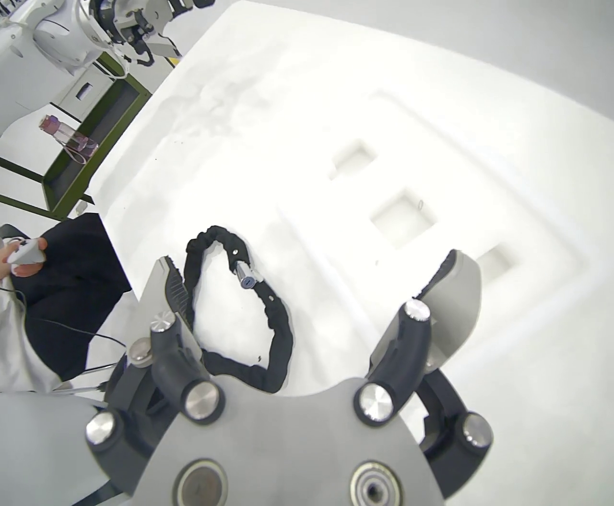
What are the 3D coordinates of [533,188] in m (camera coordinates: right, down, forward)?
(0.212, -0.048, 0.193)

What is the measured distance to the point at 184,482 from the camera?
0.042 metres

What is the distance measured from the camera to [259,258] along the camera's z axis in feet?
1.061

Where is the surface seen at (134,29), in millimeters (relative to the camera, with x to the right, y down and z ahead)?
(-218, -276, 273)

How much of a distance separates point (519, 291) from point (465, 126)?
0.198 meters

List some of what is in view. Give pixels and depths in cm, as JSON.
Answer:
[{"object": "green-framed cart", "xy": [71, 153], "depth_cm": 93.1}]

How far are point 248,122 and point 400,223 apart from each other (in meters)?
0.315

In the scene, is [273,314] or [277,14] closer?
[273,314]

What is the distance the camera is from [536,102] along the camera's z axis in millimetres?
237

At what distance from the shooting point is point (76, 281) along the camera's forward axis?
20.50 inches

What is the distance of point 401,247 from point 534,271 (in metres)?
0.111

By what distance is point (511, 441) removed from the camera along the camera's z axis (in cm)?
18.1

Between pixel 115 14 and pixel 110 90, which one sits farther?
pixel 110 90

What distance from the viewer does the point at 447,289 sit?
80 millimetres

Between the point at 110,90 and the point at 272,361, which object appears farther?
the point at 110,90

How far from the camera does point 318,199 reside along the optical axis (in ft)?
0.883

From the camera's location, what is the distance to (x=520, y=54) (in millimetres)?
257

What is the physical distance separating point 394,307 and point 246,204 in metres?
0.254
